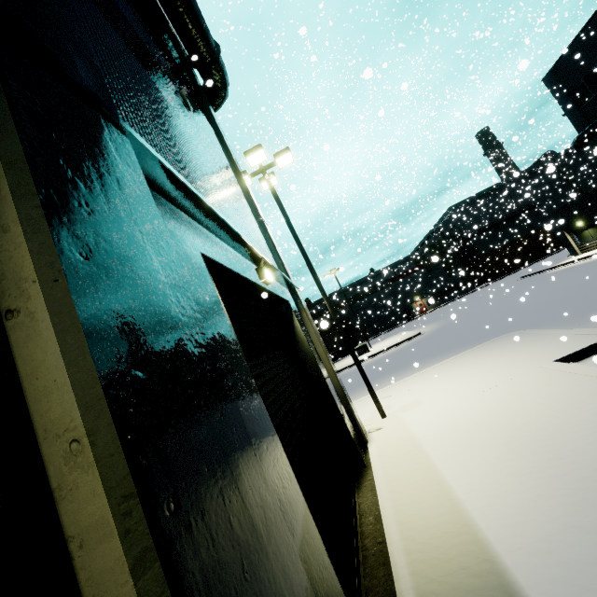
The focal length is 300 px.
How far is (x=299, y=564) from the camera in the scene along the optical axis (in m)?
1.60

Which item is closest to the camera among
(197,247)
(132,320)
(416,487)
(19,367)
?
(19,367)

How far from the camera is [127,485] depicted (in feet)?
2.90

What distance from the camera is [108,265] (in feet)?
4.12

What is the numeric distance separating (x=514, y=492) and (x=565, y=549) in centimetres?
107

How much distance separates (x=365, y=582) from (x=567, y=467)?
10.5 feet

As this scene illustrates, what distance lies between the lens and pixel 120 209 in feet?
5.12

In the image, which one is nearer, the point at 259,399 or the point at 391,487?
the point at 259,399

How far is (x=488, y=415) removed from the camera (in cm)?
663

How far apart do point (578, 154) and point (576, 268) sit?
4819cm

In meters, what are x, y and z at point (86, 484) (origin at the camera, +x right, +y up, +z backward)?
(-0.61, -0.54, -0.86)

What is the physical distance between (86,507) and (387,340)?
118 ft

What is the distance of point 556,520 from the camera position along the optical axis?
3465mm

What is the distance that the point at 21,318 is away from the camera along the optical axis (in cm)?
96

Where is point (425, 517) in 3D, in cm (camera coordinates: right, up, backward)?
(191, -328, -448)

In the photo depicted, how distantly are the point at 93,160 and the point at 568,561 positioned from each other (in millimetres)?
5228

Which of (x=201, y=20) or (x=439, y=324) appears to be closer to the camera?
(x=201, y=20)

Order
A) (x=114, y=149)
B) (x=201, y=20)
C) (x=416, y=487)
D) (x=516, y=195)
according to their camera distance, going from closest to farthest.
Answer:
(x=114, y=149)
(x=416, y=487)
(x=201, y=20)
(x=516, y=195)

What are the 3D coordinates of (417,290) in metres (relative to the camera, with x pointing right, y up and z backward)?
(22.23, 1.48, -55.78)

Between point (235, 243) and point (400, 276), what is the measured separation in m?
56.0

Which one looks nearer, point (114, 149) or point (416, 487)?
point (114, 149)

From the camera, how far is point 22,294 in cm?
97

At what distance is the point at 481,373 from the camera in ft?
31.0
